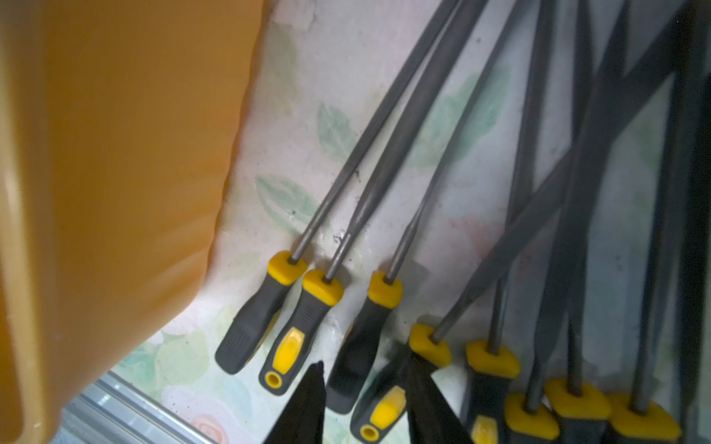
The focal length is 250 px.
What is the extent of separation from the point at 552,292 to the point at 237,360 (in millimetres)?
123

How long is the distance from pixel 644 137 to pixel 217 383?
0.676 feet

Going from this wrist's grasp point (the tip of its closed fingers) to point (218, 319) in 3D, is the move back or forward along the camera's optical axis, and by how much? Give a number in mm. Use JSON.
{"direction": "forward", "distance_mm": 34}

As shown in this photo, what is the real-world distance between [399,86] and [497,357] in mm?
95

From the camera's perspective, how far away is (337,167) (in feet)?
0.300

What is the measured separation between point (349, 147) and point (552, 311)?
8.6cm

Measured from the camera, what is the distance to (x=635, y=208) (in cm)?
7.3

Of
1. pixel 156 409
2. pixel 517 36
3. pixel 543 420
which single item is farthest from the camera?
pixel 156 409

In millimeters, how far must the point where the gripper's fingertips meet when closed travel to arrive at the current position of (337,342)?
21

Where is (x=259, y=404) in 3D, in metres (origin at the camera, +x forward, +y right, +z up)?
(0.140, -0.055, -0.093)

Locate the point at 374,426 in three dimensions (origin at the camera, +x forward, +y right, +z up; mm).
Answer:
(101, 8, -75)

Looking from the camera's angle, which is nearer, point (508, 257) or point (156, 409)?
point (508, 257)

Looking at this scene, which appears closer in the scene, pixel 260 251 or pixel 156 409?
pixel 260 251

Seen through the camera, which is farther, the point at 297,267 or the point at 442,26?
the point at 297,267

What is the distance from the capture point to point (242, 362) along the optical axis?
10.8 cm

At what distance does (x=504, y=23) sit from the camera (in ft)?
0.227

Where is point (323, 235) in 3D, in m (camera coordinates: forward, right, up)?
(0.101, -0.013, -0.003)

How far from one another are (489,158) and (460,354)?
0.233ft

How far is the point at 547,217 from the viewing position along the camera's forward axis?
0.077 metres

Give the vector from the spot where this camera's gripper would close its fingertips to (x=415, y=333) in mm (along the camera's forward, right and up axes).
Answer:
(2, 23, 12)

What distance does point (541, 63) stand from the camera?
0.069 metres

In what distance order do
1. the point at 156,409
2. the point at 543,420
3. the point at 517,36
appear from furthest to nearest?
the point at 156,409 → the point at 543,420 → the point at 517,36

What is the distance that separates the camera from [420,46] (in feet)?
0.244

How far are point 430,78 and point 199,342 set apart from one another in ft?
0.529

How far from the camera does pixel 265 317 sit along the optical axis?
0.100 m

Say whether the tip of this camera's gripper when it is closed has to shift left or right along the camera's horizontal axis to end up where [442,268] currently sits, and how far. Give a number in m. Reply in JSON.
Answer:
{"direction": "right", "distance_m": 0.031}

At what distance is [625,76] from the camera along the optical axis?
6.5 cm
